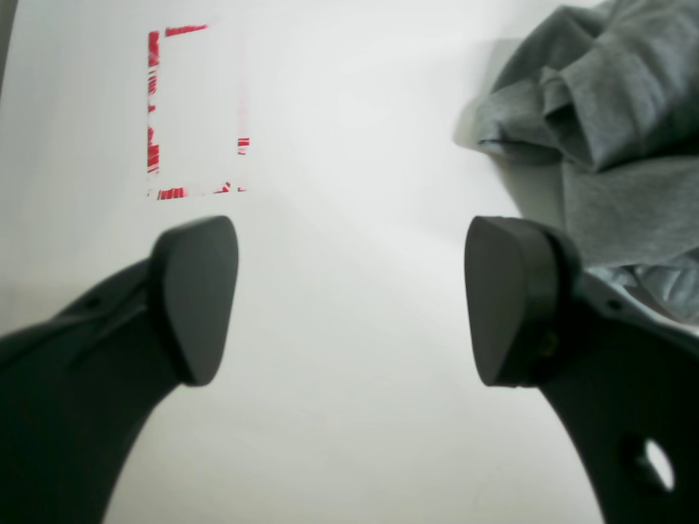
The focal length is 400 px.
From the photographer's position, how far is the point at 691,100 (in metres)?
0.169

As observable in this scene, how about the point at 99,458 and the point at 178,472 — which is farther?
the point at 178,472

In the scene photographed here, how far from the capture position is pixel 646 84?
6.87 inches

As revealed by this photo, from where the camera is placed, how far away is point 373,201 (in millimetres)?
276

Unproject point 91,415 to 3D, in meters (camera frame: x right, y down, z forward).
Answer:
(-0.044, 0.026, 0.067)

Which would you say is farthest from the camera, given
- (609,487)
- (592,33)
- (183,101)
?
(183,101)

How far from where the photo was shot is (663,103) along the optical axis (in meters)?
0.173

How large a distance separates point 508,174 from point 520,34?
0.366ft

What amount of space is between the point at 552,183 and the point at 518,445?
164mm

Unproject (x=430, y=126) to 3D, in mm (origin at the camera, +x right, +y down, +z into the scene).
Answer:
(58, -97, 281)

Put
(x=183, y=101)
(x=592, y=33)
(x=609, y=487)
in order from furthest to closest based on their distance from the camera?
(x=183, y=101) > (x=592, y=33) > (x=609, y=487)

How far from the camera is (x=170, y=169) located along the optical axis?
311mm

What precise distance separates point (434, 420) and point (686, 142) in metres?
0.194

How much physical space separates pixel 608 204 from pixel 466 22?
0.183m

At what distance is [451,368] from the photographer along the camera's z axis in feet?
0.790

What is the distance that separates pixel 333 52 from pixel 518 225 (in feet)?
0.920

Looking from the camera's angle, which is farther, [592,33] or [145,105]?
[145,105]

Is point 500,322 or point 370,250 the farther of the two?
point 370,250

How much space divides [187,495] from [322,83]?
30.3 cm

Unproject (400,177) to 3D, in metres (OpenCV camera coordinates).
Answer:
(0.036, -0.059, 0.276)

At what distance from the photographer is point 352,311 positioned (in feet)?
0.855

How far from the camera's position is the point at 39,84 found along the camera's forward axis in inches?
13.98

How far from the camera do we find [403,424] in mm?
239
